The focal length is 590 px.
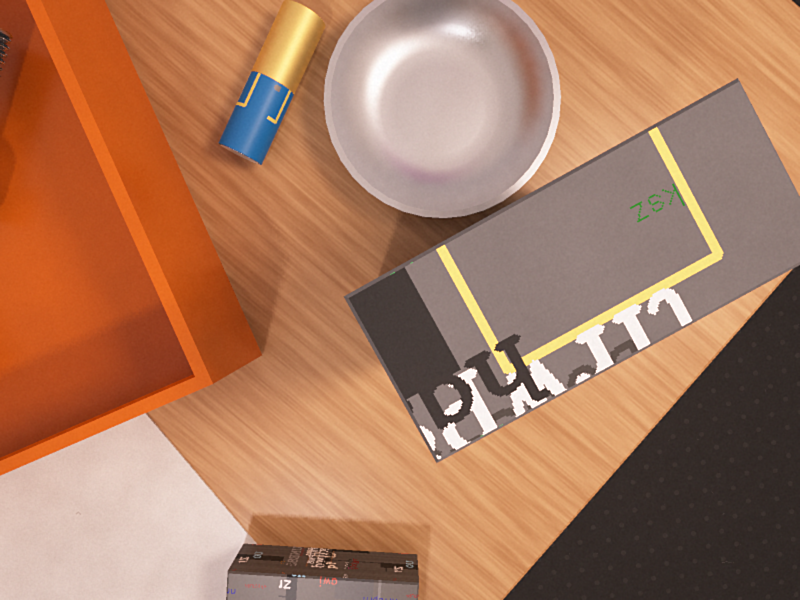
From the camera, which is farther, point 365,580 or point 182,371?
point 182,371

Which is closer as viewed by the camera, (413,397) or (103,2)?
(413,397)

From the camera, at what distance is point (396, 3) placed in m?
0.26

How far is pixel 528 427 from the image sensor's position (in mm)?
286

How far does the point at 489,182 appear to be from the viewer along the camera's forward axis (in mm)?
270

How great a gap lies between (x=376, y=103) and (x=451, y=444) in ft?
0.64

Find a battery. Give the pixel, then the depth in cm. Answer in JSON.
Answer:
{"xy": [272, 82], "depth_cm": 25.9}

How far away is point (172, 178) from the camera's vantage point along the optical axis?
0.26m

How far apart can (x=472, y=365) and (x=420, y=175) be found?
17.0 centimetres

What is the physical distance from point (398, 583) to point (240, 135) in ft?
0.69

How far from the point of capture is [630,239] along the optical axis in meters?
0.12

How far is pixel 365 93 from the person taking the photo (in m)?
0.27

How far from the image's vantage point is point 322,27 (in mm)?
266

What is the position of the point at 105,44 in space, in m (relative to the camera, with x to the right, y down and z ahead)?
(-0.125, -0.108, 0.250)

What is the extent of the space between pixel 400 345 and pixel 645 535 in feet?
3.81

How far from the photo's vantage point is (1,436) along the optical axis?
0.28m

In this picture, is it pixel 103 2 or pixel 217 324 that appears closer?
pixel 217 324

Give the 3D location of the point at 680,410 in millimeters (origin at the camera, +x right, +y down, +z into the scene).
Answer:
(518, 204, 1089)
